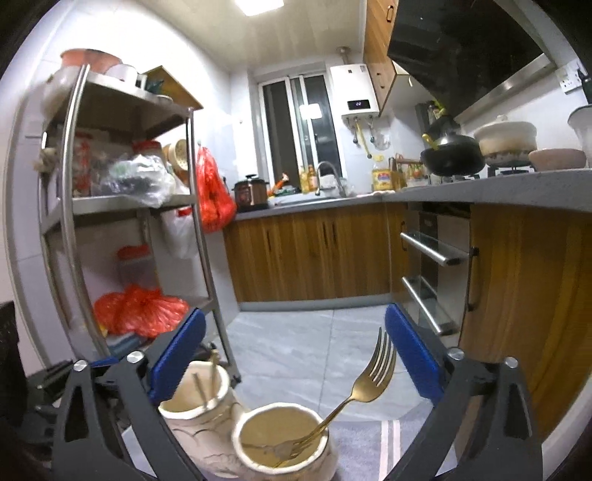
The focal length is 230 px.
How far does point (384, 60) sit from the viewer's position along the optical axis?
3.602ft

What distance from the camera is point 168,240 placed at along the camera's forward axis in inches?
39.17

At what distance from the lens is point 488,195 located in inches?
10.87

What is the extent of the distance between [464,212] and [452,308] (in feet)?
0.88

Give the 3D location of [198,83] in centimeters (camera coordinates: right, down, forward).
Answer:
(-78.8, -129.6, 137.4)

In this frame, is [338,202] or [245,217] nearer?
[338,202]

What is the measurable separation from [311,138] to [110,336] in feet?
7.28

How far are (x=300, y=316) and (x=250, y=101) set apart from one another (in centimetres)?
201.0

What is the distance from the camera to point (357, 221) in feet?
4.84

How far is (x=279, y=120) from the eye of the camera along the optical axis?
2123 mm

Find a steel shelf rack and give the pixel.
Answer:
(74, 207)

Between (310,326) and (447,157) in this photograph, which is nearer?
(447,157)

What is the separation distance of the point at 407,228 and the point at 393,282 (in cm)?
59.8

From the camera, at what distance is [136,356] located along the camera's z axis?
6.3 cm

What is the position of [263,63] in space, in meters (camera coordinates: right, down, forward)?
(-0.359, -1.966, 1.886)

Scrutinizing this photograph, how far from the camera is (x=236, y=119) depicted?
1932mm

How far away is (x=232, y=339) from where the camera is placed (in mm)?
1378

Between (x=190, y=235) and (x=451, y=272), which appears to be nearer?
(x=451, y=272)
